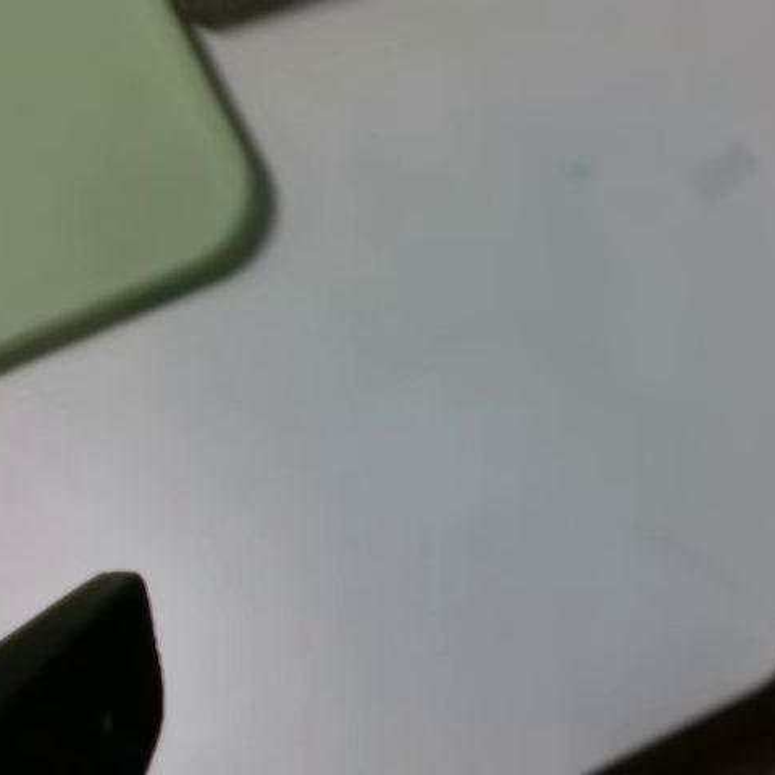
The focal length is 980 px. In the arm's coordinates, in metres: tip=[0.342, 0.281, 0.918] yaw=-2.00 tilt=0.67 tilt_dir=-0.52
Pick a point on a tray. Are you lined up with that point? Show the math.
Tray: pixel (81, 162)
Spot straight below the gripper: (473, 649)
Offset right in the image ≈ -0.137 m
Offset up in the image ≈ 0.167 m
Image right, in the arm's axes = (cos(yaw), sin(yaw)) = (cos(-2.00), sin(-2.00)) = (-0.416, -0.909)
Image up, in the arm's axes = (-sin(yaw), cos(yaw)) = (0.909, -0.416)
Move = offset right × image right + offset up × image up = -0.137 × (-0.416, -0.909) + 0.167 × (0.909, -0.416) = (0.209, 0.055) m
Target = tip + move = (0.342, 0.281) + (0.209, 0.055) = (0.551, 0.336) m
Distance to move = √(0.209² + 0.055²) = 0.216 m
Lined up (within 0.02 m)? 0.216 ≥ 0.02, so no
